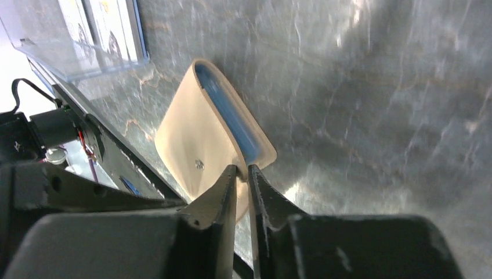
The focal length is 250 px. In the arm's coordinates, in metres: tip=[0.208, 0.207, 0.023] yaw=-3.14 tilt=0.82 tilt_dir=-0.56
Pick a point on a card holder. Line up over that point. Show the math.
Card holder: at (198, 136)
Going straight down, the gripper lands at: (261, 157)
Gap right in the image ≈ -0.039 m
Gap up in the image ≈ 0.009 m
Image right, in the arm's axes = (cos(yaw), sin(yaw)) = (cos(-3.14), sin(-3.14)) = (-1.000, -0.002)
Image up, in the arm's axes = (-sin(yaw), cos(yaw)) = (0.002, -1.000)
Move = gap right × image right + gap up × image up = -0.039 × (-1.000, -0.002) + 0.009 × (0.002, -1.000) = (0.039, -0.009) m
Goal = tip + move = (0.208, 0.207) + (0.039, -0.009) = (0.247, 0.198) m
Distance to move = √(0.039² + (-0.009)²) = 0.040 m
Already lined up (within 0.02 m)? 0.040 ≥ 0.02, so no
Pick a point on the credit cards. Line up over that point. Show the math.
Credit cards: at (87, 35)
Going straight down, the gripper lands at: (261, 157)
Gap right in the image ≈ -0.248 m
Gap up in the image ≈ 0.060 m
Image right, in the arm's axes = (cos(yaw), sin(yaw)) = (cos(-3.14), sin(-3.14)) = (-1.000, -0.002)
Image up, in the arm's axes = (-sin(yaw), cos(yaw)) = (0.002, -1.000)
Move = gap right × image right + gap up × image up = -0.248 × (-1.000, -0.002) + 0.060 × (0.002, -1.000) = (0.248, -0.060) m
Goal = tip + move = (0.208, 0.207) + (0.248, -0.060) = (0.456, 0.147) m
Distance to move = √(0.248² + (-0.060)²) = 0.255 m
Already lined up (within 0.02 m)? 0.255 ≥ 0.02, so no
